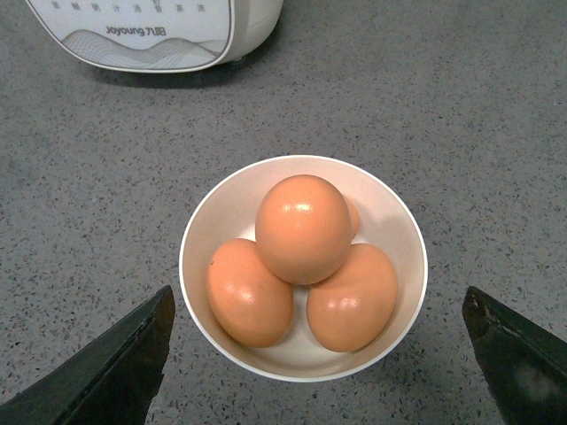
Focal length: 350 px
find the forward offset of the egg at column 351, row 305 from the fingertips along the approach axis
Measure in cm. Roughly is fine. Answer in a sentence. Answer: Projected onto the approach axis, the distance from the fingertips to the egg at column 351, row 305 comes to 4 centimeters.
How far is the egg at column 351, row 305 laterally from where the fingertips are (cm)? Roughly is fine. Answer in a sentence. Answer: Laterally, the egg at column 351, row 305 lies away from the gripper tips by 2 centimeters right.
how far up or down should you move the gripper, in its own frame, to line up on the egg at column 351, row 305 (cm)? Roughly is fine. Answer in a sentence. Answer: From the hand camera's perspective, the egg at column 351, row 305 is offset from the gripper centerline by 4 centimeters down.
